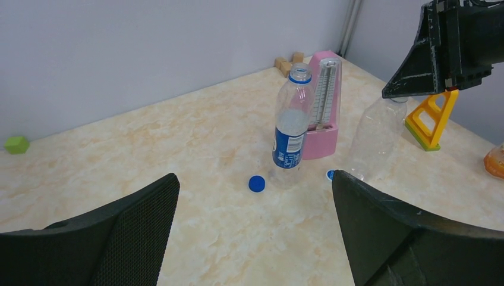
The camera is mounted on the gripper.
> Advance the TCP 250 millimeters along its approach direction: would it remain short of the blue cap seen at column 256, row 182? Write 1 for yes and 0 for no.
0
